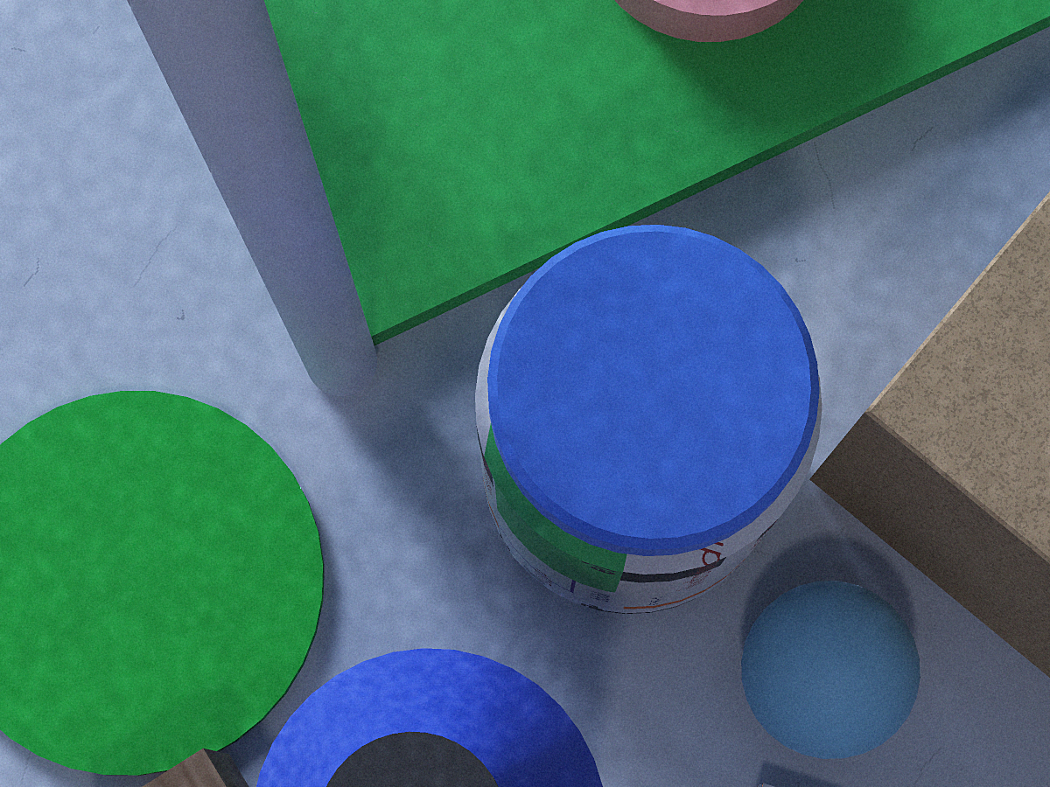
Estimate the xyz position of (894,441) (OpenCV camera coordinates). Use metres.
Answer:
(0.079, 0.010, 0.462)

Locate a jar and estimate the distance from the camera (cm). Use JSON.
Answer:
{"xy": [645, 416], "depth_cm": 43.9}

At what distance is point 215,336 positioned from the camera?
558 mm

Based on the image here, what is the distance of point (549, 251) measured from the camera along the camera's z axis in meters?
0.55

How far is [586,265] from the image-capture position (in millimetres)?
445

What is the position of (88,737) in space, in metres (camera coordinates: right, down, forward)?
(-0.108, 0.086, 0.534)

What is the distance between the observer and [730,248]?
1.465 feet

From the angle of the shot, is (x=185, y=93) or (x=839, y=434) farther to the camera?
(x=839, y=434)

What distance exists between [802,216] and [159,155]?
0.558 ft

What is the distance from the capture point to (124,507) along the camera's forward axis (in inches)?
21.46

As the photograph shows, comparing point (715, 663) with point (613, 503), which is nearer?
point (613, 503)

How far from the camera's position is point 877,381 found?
21.87 inches

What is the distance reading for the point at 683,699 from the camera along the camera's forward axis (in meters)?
0.54

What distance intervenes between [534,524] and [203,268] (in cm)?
15.1

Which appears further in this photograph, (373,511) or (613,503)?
(373,511)

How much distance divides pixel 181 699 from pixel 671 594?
5.05 inches

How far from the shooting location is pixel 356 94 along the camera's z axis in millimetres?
559
